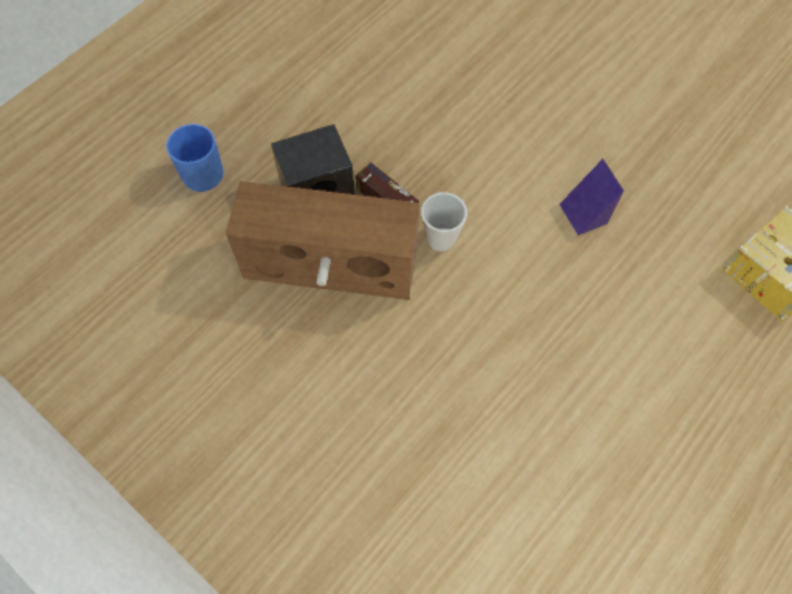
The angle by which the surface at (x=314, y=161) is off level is 0 deg.
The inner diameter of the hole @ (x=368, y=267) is 0.042 m.
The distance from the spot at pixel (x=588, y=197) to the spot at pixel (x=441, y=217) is 0.152 m.
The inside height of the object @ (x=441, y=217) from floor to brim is 0.051 m.
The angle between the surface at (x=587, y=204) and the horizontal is 61 deg.
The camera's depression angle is 65 deg.
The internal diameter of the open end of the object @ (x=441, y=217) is 0.041 m.
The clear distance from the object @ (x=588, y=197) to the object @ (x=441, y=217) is 0.118 m.
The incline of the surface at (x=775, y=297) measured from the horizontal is 90 deg.
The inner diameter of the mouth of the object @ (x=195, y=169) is 0.046 m.
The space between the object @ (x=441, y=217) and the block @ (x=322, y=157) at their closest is 0.080 m.
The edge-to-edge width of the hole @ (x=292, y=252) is 0.026 m.
